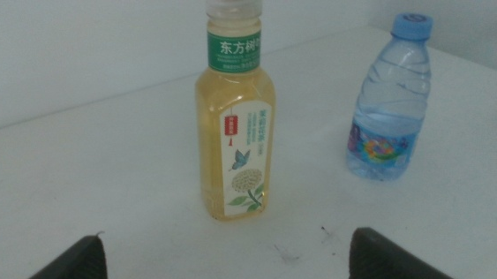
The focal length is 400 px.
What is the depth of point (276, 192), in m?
0.420
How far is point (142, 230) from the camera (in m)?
0.384
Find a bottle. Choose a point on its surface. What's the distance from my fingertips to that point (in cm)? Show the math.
Where the fingertips would meet: pixel (231, 257), depth: about 11.9 cm
Bottle: pixel (235, 92), depth: about 29.5 cm
Forward = object depth - fingertip depth = 29.5 - 11.9 = 17.6 cm
Right of the fingertips: about 0.8 cm
Down from the fingertips: about -8.0 cm
Straight-line distance = sqrt(forward^2 + right^2 + down^2) = sqrt(17.6^2 + 0.8^2 + (-8.0)^2) = 19.3 cm
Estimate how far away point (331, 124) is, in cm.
52.3
